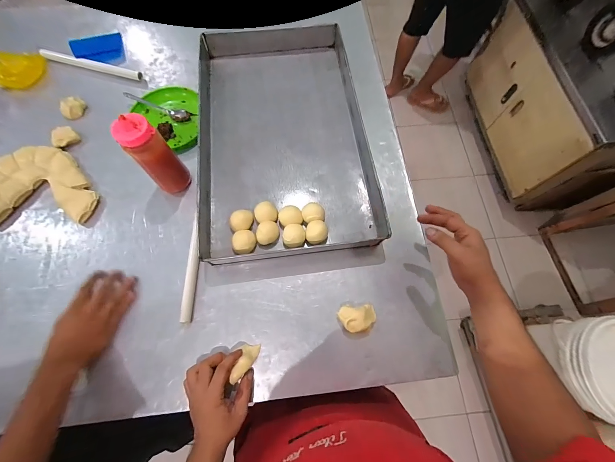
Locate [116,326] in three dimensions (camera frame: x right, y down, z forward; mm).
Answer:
(-353, 176, 493)

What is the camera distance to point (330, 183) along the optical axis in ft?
2.00

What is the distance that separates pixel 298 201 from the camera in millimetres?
592

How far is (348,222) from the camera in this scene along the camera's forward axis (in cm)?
58.2

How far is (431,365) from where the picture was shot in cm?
48.9

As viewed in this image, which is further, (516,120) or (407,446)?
(516,120)

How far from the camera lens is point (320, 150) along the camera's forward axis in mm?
639

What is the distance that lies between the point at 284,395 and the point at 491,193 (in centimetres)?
158.3

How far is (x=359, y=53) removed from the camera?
70.0cm

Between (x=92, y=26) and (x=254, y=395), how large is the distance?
1.05 metres

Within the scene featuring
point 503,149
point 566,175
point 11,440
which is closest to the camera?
point 11,440

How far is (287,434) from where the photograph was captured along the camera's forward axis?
1.420 feet

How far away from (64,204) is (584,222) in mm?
1956

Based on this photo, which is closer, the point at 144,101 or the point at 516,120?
the point at 144,101

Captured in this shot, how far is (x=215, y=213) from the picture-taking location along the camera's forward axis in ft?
1.88

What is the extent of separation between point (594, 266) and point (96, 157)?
203.5cm

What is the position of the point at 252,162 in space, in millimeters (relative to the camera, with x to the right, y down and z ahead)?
(-130, -160, 627)

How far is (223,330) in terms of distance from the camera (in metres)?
0.50

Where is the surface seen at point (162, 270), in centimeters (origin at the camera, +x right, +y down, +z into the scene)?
(-28.7, 7.9, 53.0)

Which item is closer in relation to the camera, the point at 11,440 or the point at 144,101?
the point at 11,440

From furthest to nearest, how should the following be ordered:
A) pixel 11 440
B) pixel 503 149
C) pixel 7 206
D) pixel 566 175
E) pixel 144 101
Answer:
1. pixel 503 149
2. pixel 566 175
3. pixel 144 101
4. pixel 7 206
5. pixel 11 440

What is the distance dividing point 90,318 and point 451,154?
1696mm

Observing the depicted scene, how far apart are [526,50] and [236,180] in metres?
1.45
